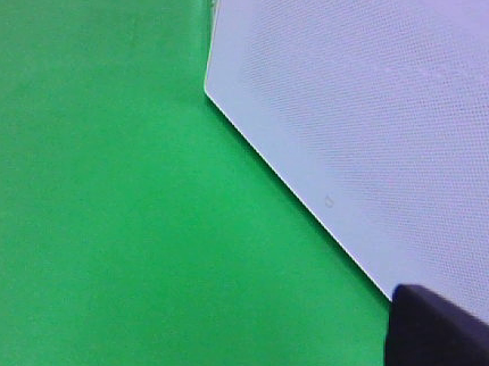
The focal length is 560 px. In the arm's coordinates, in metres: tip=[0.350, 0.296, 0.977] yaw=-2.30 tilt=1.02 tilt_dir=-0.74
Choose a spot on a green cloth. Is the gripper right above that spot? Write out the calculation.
Green cloth: pixel (26, 155)
Where the gripper would land: below the picture
Gap right in the picture ≈ -0.117 m
Gap up in the picture ≈ 0.267 m
Picture right, in the arm's axes = (cos(yaw), sin(yaw)) = (cos(-2.30), sin(-2.30)) = (-0.666, -0.746)
Picture up, in the arm's axes = (-sin(yaw), cos(yaw)) = (0.746, -0.666)
Move = gap right · picture right + gap up · picture up = -0.117 · (-0.666, -0.746) + 0.267 · (0.746, -0.666) = (0.277, -0.091) m
Target = tip + move = (0.350, 0.296) + (0.277, -0.091) = (0.627, 0.205) m
Length of the move = √(0.277² + (-0.091)²) = 0.292 m
Lined up (within 0.02 m)? 0.292 ≥ 0.02, so no
